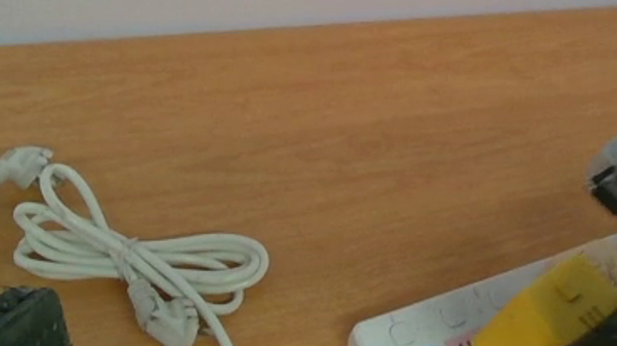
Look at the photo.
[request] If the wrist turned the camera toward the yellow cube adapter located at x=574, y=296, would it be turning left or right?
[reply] right
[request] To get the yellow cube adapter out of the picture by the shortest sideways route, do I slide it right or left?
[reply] right
